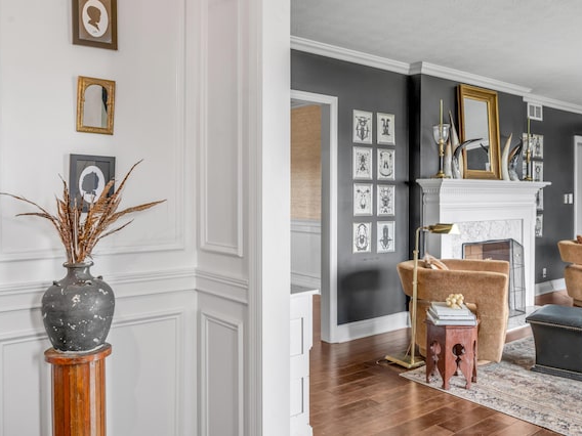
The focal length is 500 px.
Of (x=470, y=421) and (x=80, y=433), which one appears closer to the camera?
(x=80, y=433)

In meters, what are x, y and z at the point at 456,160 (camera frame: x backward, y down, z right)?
(-5.23, -0.61, 1.75)

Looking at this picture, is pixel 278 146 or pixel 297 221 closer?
pixel 278 146

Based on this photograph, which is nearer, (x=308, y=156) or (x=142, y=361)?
(x=142, y=361)

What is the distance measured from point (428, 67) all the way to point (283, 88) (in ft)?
11.3

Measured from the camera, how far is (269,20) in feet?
6.64

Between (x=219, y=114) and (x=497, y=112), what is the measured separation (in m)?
4.53

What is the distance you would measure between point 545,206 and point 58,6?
6.76 meters

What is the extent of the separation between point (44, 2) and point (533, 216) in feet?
19.1

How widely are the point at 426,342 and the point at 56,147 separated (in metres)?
2.81

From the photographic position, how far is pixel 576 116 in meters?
7.47

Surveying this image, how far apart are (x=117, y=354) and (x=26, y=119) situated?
1107 millimetres

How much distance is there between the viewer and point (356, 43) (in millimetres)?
4383

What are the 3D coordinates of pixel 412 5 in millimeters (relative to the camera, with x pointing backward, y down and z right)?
(-3468, -1486, 849)

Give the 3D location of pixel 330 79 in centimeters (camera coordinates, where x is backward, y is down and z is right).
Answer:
(-457, -128, 36)

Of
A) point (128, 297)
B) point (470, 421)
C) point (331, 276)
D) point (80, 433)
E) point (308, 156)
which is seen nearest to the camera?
point (80, 433)

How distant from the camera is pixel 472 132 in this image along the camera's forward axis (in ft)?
18.2

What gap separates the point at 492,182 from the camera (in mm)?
5441

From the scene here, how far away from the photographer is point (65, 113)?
216 centimetres

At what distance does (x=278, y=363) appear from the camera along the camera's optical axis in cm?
209

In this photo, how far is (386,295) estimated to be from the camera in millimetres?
5041

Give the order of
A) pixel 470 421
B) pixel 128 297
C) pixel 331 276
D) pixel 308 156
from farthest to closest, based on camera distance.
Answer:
pixel 308 156
pixel 331 276
pixel 470 421
pixel 128 297

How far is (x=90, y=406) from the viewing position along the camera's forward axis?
190 centimetres
